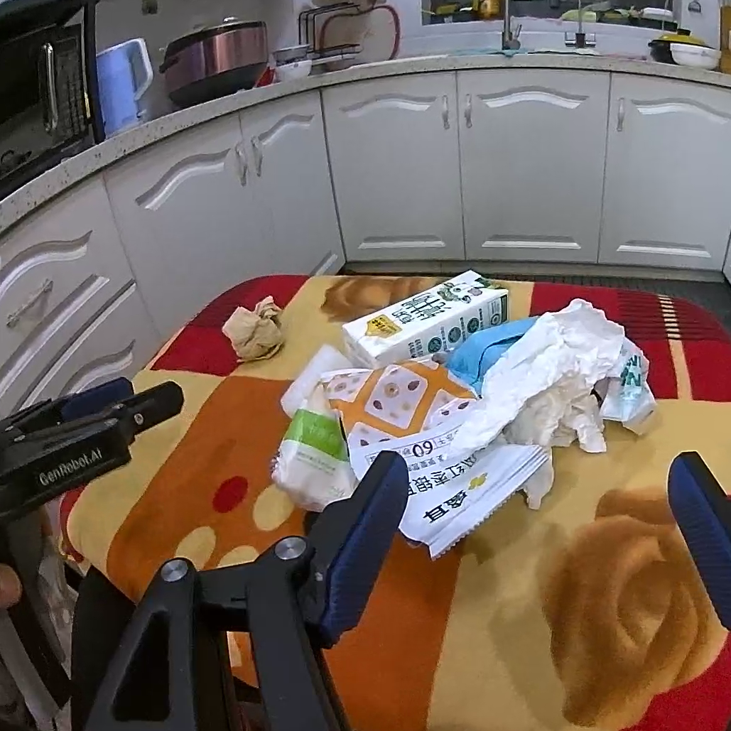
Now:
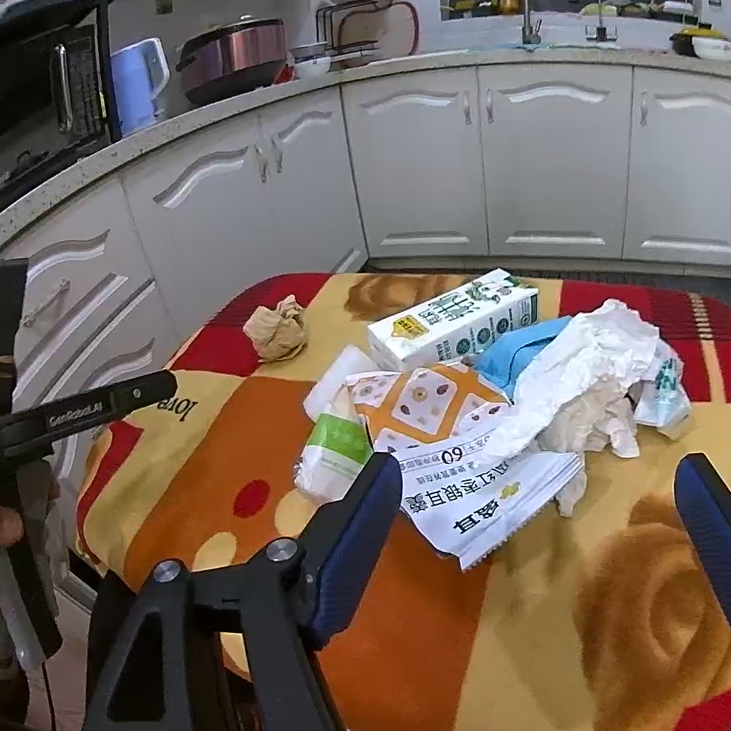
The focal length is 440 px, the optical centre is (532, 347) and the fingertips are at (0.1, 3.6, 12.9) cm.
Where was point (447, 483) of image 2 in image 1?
[418, 475]
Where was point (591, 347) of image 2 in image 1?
[557, 345]
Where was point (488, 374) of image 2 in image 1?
[458, 371]
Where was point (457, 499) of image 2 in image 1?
[427, 490]
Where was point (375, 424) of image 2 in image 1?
[348, 419]
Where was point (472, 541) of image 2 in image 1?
[441, 530]
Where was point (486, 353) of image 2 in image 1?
[457, 351]
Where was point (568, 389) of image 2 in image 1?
[533, 384]
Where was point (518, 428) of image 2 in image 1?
[485, 422]
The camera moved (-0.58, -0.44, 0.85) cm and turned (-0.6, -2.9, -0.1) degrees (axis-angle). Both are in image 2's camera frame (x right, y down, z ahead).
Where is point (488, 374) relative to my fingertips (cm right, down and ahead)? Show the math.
Same point in image 1: (458, 371)
Lens distortion: small
Without the rotation = (458, 371) rotated by (0.6, 2.9, 0.1) degrees = (481, 366)
Disparity in y = 366 - 374 = -8 px, too small to triangulate
Depth ~ 27.6 cm
Right of the camera = (x - centre x) * depth / focal length = (488 - 532) * 27.6 / 440 = -2.8 cm
Down from the camera = (y - centre y) * depth / focal length = (374 - 347) * 27.6 / 440 = 1.7 cm
Offset = (right, down, depth) - fingertips = (-2.8, 1.7, 27.6) - (0.1, 3.6, 12.9) = (-2.9, -1.9, 14.7) cm
Between the fingers? no
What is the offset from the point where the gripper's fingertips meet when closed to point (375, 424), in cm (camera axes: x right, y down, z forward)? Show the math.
Same point in image 1: (348, 419)
Lens distortion: small
Without the rotation = (348, 419) rotated by (0.6, 2.9, 0.1) degrees = (374, 413)
Disparity in y = 413 - 424 = -11 px
Pixels from centre = 413 - 347 = 66 px
Depth = (focal length * move down - pixels from centre * move ahead) / disparity = (440 * (-0.44) - 66 * 0.85) / (-11) = (-193.6 - 56.1) / (-11) = -249.7 / (-11) = 22.7 cm
Right of the camera ~ -8.5 cm
Down from the camera ~ 4.2 cm
Offset = (right, down, depth) - fingertips = (-8.5, 4.2, 22.7) - (0.1, 3.6, 12.9) = (-8.6, 0.6, 9.8) cm
Between the fingers? no
